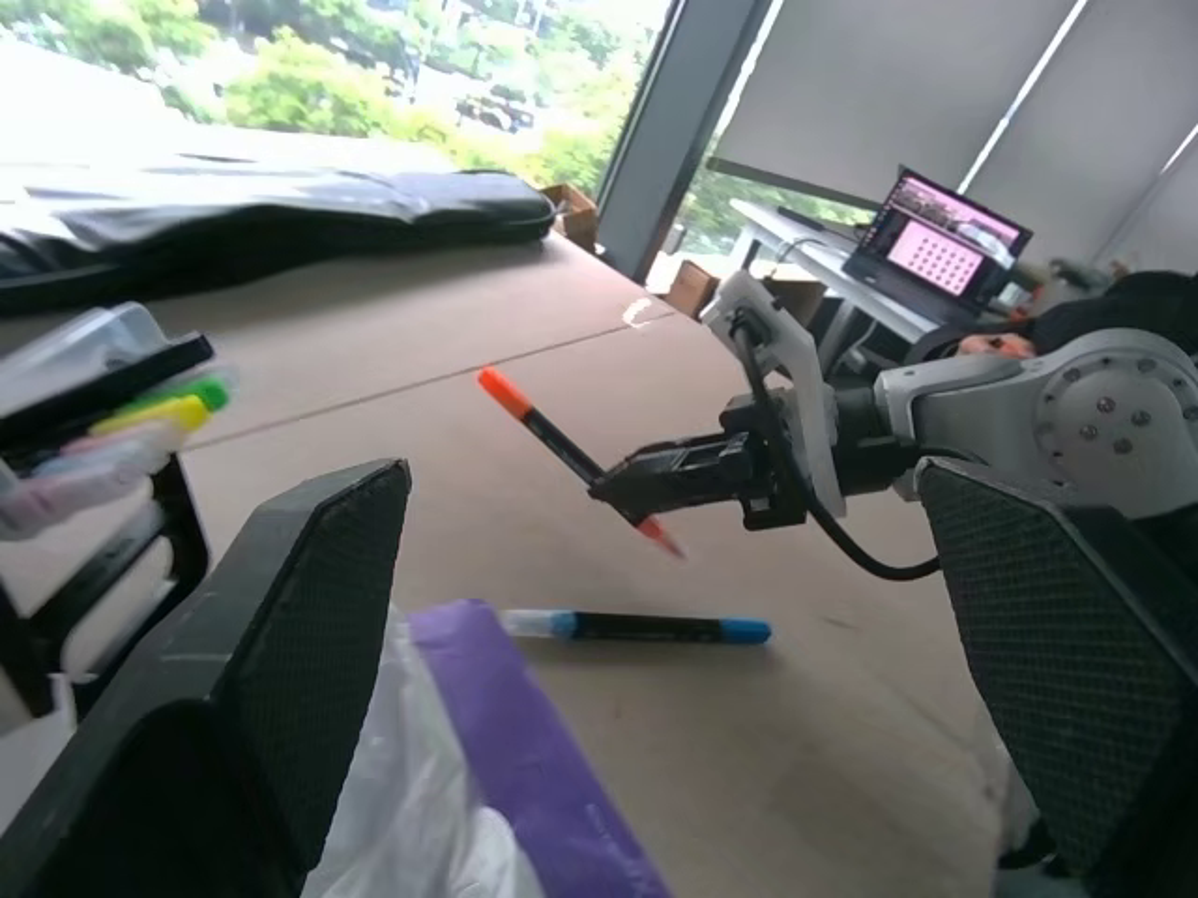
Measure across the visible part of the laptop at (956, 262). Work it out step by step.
Actual span ≈ 30.6 cm
Endpoints: (874, 220), (1002, 286)
Span in the image = √((1002 − 874)² + (286 − 220)²) = 144 px
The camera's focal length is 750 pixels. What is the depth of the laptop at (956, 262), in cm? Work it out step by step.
Distance = focal length × actual span / span in the image = 750 × 30.6 / 144 = 159.4 cm
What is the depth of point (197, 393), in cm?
19.0
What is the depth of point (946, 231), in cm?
157.1
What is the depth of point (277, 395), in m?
0.388
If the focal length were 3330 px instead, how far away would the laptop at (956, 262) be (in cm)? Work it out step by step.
Distance = focal length × actual span / span in the image = 3330 × 30.6 / 144 = 707.6 cm
